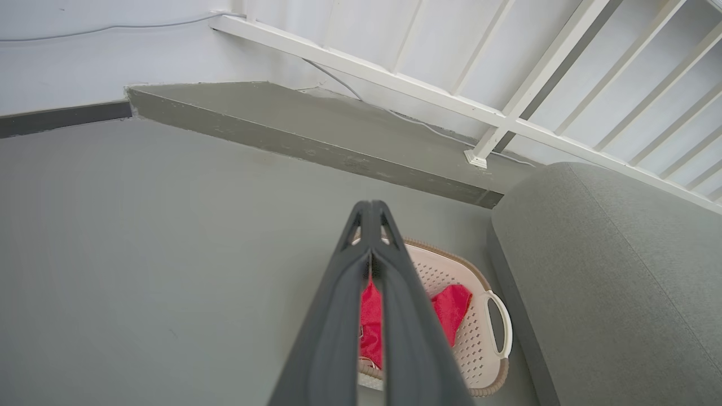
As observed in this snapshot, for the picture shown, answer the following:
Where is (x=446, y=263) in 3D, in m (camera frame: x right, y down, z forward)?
(0.165, 0.133, 0.526)

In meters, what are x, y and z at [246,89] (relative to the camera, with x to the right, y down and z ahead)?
(-0.331, -0.307, 0.802)

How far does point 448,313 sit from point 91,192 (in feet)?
2.337

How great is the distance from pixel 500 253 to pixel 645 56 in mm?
815

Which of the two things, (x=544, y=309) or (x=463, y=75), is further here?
(x=463, y=75)

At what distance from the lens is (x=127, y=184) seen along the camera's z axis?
0.546m

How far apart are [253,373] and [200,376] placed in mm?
73

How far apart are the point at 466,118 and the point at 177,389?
3.665 ft

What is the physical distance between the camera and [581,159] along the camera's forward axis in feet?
3.314

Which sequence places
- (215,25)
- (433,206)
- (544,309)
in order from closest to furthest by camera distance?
(544,309) < (215,25) < (433,206)

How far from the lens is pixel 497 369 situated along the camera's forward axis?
396mm

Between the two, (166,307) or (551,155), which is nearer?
(166,307)

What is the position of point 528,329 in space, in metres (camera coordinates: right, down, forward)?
(0.324, 0.262, 0.519)

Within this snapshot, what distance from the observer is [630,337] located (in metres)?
0.358

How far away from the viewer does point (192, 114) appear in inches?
26.68

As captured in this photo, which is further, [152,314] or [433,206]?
[433,206]

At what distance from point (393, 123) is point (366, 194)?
0.333 metres

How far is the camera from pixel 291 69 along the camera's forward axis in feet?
2.925

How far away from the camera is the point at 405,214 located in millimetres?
760

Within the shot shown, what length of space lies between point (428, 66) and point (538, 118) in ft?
1.608

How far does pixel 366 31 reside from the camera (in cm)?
88.9

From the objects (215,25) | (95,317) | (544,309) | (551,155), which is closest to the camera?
(95,317)

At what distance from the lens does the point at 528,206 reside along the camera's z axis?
0.593 m
